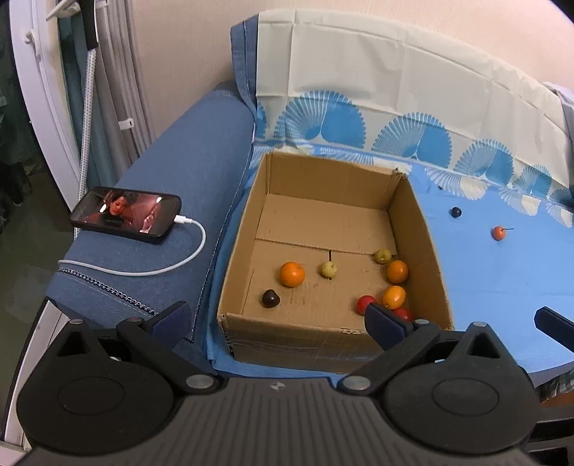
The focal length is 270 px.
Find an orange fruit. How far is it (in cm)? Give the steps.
Position in the image: (291, 274)
Edge pixels: (279, 274), (305, 274)
Span in pixels = 305 - 279 = 26 px
True span: about 3.8 cm
Depth = focal length * true span / span in pixels = 270 * 3.8 / 26 = 39.5 cm
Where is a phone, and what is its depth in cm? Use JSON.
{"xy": [142, 215], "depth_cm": 29.9}
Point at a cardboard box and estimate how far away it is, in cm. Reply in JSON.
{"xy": [311, 211], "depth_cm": 52.3}
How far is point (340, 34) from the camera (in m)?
0.526
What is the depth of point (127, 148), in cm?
73.9
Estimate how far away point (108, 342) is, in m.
0.079
